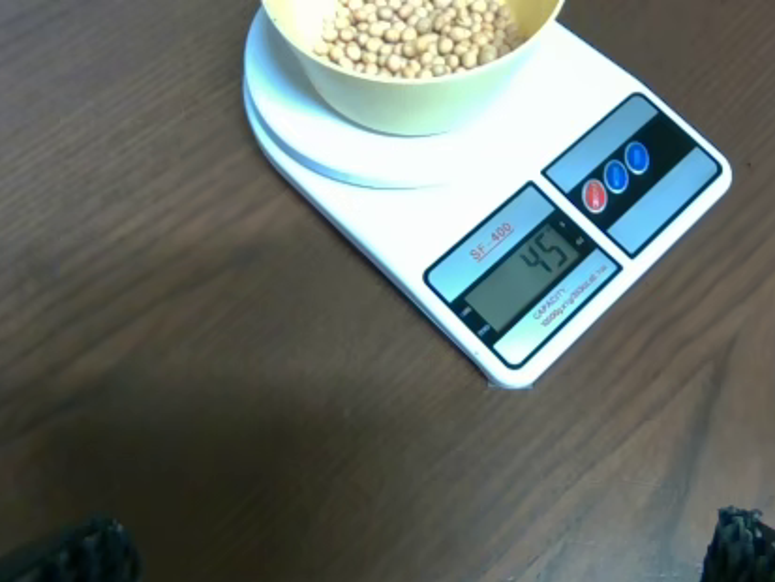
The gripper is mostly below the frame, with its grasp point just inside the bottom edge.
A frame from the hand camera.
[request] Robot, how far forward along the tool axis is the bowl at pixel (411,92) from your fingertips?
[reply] 0.158 m.
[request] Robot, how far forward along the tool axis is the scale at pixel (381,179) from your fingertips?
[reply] 0.187 m.
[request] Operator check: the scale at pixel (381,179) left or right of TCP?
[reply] Left.
